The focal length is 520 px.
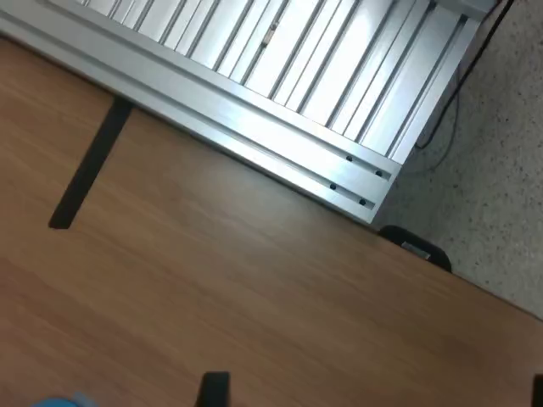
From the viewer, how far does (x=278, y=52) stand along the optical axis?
0.500 metres

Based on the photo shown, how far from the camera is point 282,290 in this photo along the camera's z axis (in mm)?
522

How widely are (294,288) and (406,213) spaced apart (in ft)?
2.600

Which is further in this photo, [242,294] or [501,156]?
[501,156]

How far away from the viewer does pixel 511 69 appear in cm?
124.0

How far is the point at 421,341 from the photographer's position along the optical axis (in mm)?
500

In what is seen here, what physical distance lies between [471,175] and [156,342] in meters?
0.941

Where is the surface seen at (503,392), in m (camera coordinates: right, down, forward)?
(0.216, 0.174, 0.487)

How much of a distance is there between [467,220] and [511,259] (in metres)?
0.130

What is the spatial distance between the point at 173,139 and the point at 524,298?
97.8 cm

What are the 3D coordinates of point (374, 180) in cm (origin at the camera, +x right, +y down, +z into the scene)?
(9.2, -2.2, 45.7)

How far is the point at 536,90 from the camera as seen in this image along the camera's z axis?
122.7cm

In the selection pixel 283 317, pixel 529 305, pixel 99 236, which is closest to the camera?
pixel 283 317

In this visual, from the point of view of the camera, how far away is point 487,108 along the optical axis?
1242 millimetres

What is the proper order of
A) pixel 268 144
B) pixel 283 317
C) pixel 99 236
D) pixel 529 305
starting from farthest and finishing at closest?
pixel 529 305
pixel 99 236
pixel 283 317
pixel 268 144

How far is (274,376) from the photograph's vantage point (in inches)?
20.36

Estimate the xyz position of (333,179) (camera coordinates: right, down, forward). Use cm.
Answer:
(5.7, -2.3, 46.4)

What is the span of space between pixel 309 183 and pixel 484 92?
942mm

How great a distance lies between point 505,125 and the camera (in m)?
1.233

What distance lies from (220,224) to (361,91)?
0.193 meters

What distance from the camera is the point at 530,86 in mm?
1230

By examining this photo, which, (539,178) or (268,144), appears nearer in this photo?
(268,144)

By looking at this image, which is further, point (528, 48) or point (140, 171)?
point (528, 48)
